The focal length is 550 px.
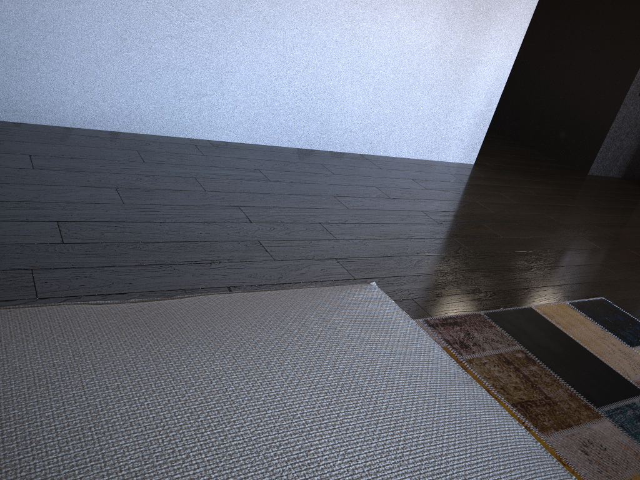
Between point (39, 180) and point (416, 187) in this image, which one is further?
point (416, 187)

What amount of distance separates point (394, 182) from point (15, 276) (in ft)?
7.20

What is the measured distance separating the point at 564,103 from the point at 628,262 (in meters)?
2.68

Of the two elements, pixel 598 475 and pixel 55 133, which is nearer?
pixel 598 475

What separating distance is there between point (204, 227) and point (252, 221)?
9.2 inches

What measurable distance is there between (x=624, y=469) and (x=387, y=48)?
2628 millimetres

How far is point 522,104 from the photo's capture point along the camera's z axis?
563 cm

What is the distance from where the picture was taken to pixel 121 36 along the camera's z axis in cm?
261

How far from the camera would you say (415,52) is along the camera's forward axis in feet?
11.4

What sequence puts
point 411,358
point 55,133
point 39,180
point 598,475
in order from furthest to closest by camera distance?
point 55,133
point 39,180
point 598,475
point 411,358

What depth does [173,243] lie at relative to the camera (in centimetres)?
193

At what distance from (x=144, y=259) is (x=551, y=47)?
16.2 ft

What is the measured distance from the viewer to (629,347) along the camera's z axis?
2108mm

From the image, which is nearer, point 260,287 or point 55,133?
point 260,287

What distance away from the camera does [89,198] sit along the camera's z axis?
2074 millimetres

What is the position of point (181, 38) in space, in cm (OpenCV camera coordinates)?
(-69, -102, 274)

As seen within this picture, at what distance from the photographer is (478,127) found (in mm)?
4072

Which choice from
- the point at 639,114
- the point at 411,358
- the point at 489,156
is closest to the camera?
the point at 411,358

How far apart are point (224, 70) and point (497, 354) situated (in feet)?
6.60

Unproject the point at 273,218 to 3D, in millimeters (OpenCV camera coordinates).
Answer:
(-197, -107, 2348)

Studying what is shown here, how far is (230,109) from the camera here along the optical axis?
306cm

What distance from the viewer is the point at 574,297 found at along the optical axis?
243 cm

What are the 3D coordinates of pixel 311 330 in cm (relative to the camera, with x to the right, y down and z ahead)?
(-1, 15, 98)
